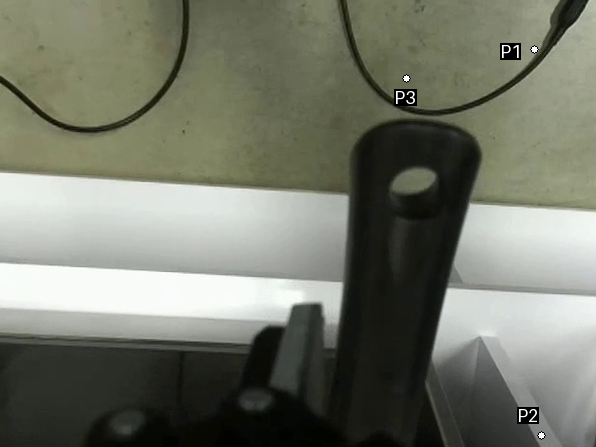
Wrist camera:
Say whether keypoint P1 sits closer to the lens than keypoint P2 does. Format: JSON {"estimate": false}
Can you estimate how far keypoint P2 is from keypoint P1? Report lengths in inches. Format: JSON {"estimate_in": 29.8}
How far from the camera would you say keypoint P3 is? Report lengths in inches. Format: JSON {"estimate_in": 44.4}
